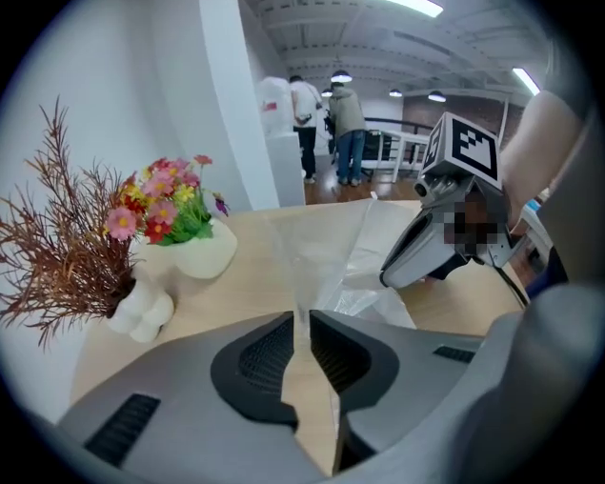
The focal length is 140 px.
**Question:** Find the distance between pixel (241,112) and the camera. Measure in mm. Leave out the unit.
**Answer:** 549

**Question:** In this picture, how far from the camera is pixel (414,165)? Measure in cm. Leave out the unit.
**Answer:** 238.6

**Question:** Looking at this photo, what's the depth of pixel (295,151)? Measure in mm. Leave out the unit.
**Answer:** 1092

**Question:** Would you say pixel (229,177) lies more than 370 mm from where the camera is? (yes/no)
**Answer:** Yes

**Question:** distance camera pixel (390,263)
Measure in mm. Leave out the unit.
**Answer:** 144

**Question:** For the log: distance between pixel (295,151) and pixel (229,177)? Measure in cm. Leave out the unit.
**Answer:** 73.4

